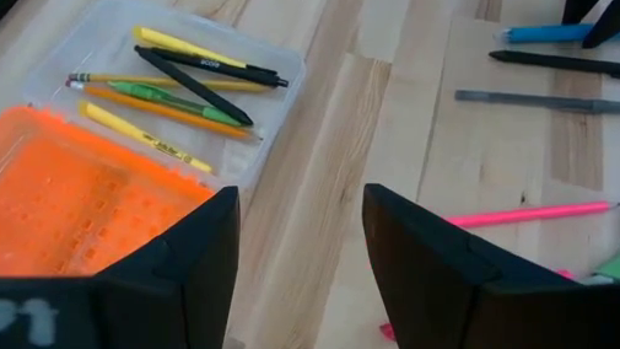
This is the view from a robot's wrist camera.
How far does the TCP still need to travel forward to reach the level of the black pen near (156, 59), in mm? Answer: 273 millimeters
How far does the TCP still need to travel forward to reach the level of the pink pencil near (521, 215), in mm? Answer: 160 millimeters
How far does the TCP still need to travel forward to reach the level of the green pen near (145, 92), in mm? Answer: 244 millimeters
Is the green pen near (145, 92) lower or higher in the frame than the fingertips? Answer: Higher
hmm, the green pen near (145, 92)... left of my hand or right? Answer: Left
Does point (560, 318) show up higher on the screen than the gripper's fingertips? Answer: No
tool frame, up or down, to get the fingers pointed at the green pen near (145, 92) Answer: Down
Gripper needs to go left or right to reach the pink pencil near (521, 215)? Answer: Right
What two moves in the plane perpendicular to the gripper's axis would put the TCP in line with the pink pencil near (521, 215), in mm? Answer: Right by 177 millimeters and down by 101 millimeters
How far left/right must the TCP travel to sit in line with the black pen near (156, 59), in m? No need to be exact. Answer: Left by 0.12 meters
